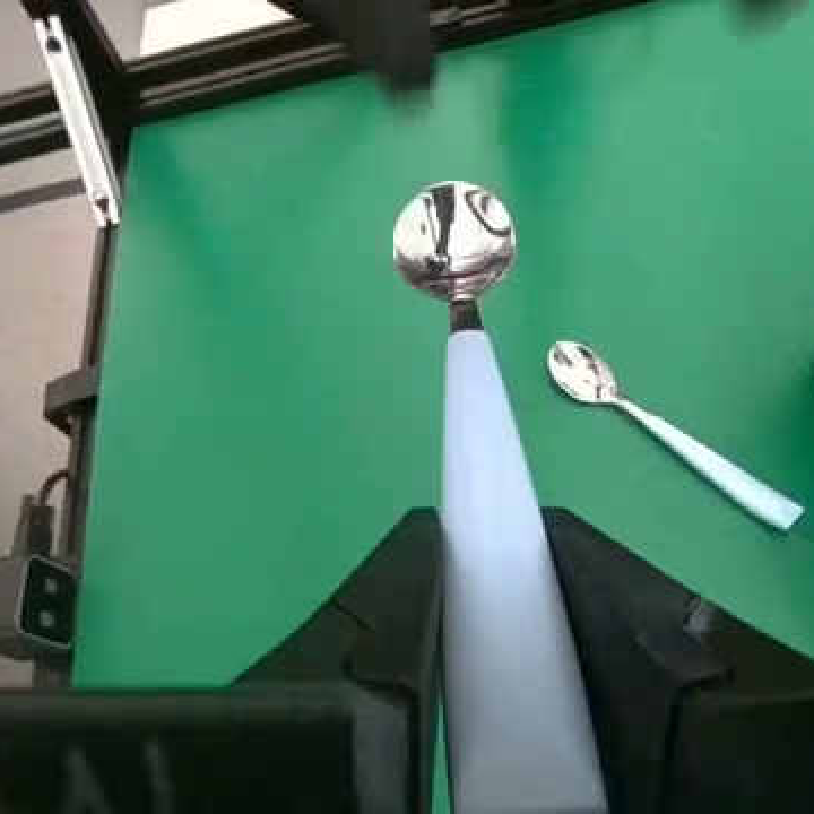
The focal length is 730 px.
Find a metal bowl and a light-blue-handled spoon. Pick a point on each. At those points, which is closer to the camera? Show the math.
Metal bowl: pixel (453, 238), depth ~ 18.0 cm
Light-blue-handled spoon: pixel (466, 387), depth ~ 12.4 cm
Comparison: 12.4 < 18.0
Closer: light-blue-handled spoon
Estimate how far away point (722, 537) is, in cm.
36.2
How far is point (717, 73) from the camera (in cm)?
52.8
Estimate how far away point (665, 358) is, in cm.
41.8
